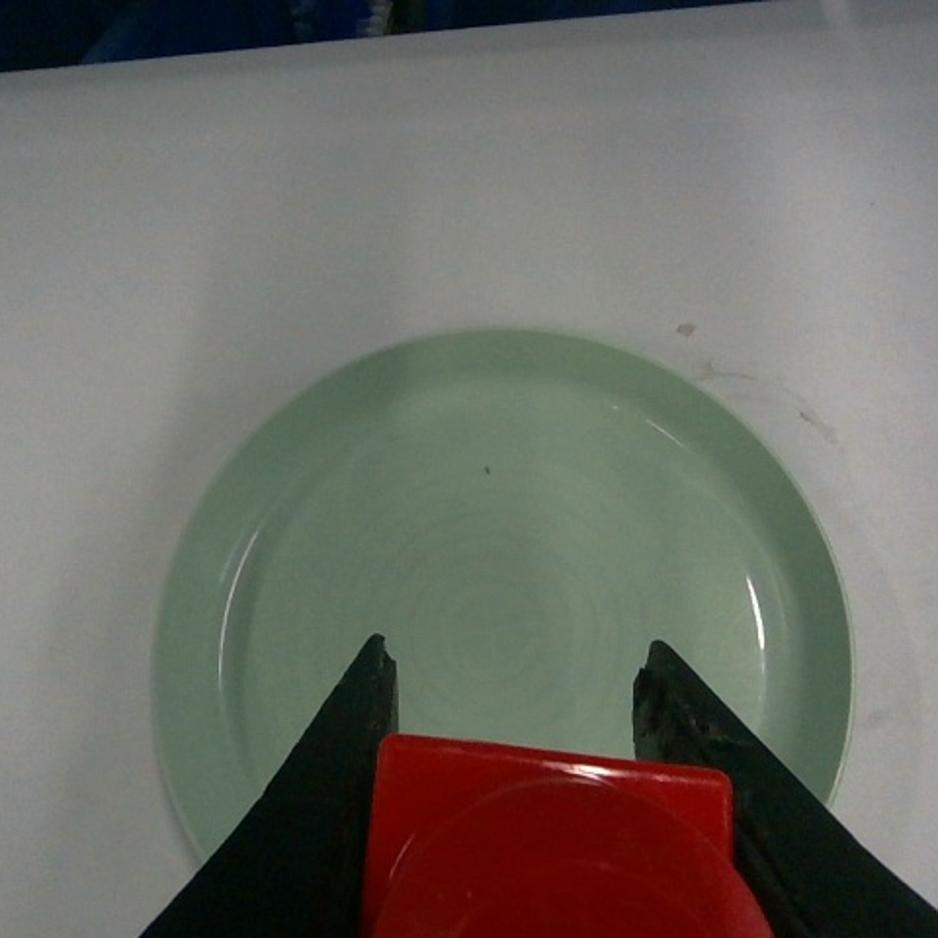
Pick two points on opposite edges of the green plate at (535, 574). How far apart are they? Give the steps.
Real size ≈ 19.6 cm
Edge pixels: (161, 607), (826, 550)
Size in the image = √((826 - 161)² + (607 - 550)²) = 667 px
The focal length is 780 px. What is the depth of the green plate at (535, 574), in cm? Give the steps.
Depth = focal length · real size / size in the image = 780 · 19.6 / 667 = 22.9 cm
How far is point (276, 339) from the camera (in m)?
0.29
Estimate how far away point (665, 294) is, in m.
0.28
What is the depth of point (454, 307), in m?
0.28
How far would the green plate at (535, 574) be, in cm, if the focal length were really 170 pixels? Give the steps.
Depth = focal length · real size / size in the image = 170 · 19.6 / 667 = 5.0 cm
